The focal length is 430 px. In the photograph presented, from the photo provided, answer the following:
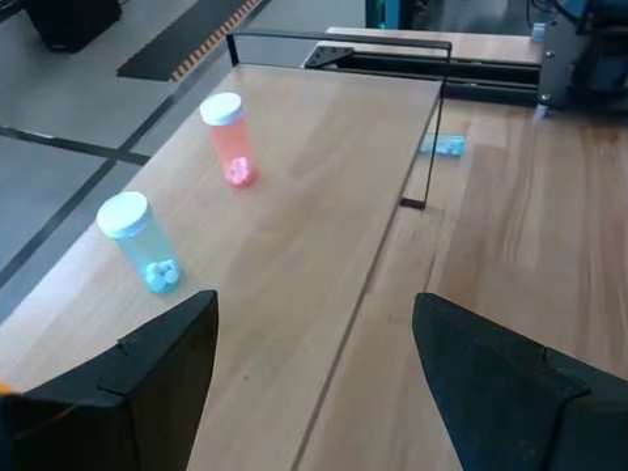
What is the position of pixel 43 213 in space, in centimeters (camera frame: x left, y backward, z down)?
(121.7, -182.1, -9.7)

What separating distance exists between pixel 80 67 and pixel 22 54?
0.650m

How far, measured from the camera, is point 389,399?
13.40 inches

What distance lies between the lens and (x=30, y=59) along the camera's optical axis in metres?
2.909

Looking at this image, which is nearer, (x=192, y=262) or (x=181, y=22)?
(x=192, y=262)

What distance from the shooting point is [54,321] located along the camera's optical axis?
0.239m

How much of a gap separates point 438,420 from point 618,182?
0.329m

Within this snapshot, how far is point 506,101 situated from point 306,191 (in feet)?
1.333

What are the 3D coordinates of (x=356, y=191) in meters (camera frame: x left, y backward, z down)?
(-0.028, -0.284, -0.029)

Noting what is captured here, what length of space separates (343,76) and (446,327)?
32.9 centimetres

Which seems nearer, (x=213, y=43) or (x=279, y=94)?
(x=279, y=94)

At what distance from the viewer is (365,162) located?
0.990ft

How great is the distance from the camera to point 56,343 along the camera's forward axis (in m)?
0.229

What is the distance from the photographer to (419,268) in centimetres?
41.9

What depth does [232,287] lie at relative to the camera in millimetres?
243

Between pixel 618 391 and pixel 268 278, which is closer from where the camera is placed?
pixel 618 391

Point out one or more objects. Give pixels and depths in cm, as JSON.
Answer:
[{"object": "shelf", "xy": [336, 183], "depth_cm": 29.1}]

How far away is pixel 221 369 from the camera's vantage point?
211mm
